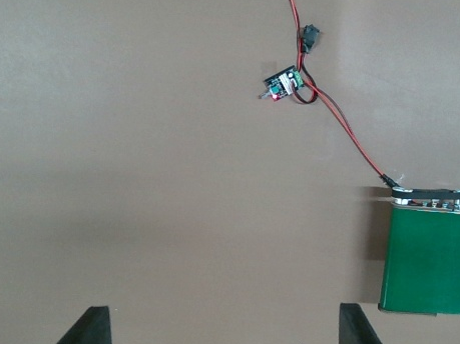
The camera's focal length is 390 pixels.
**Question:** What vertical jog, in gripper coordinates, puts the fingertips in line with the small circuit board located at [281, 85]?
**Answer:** up: 5.7in

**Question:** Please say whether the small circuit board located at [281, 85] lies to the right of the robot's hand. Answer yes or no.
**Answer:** yes

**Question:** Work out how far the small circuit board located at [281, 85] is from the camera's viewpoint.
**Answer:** about 22.2in

